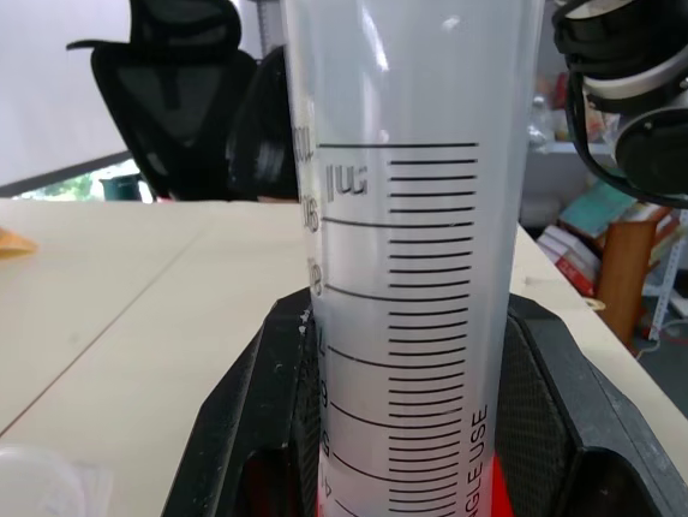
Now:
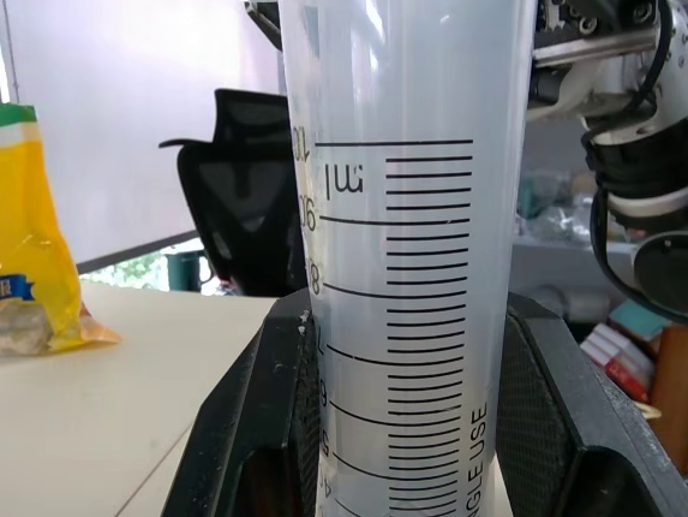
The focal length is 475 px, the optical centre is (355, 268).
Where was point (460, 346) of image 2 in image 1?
on the gripper
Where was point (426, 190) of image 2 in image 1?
moved
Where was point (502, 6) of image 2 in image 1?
moved
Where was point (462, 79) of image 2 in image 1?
moved
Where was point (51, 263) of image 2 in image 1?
out of view
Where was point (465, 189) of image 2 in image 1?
moved
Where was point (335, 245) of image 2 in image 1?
moved
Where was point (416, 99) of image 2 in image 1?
moved
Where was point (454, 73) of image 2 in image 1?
moved
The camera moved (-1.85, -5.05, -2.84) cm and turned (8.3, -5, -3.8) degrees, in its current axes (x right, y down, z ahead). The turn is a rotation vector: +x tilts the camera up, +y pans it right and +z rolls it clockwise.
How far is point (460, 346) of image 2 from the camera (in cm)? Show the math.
Match in image 1: it moves with the camera, so can't triangulate
Estimated depth ≈ 7.1 cm
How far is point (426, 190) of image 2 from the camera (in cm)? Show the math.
Match in image 1: it moved, so can't triangulate
Estimated depth ≈ 6.3 cm
